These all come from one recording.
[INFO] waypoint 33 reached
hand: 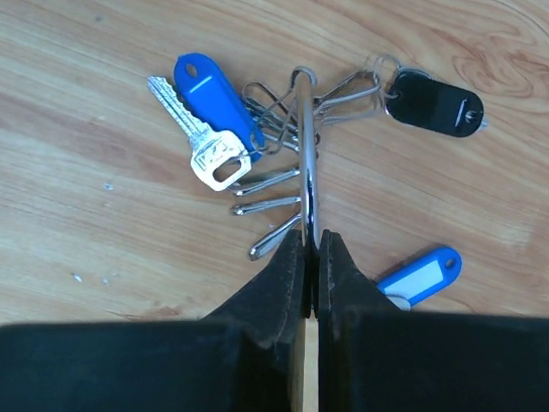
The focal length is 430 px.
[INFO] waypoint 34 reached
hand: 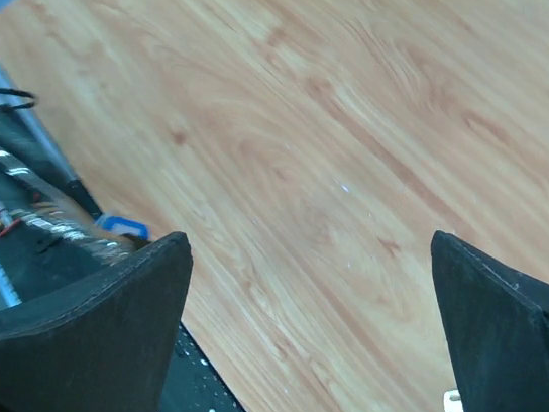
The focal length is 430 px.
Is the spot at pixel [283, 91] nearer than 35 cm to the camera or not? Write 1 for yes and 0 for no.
0
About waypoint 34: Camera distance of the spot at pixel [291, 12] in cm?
52 cm.
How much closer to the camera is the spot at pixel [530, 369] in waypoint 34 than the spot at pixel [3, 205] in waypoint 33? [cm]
10 cm.
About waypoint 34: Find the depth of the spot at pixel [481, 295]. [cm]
10 cm.
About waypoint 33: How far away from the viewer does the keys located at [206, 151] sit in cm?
17 cm.
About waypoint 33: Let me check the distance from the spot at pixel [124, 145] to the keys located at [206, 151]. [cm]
3 cm.
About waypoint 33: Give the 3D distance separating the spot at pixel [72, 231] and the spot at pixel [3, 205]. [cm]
3 cm.
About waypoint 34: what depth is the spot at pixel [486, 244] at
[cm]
40 cm.
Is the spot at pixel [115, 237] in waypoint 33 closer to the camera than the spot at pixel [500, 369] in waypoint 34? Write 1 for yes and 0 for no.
0
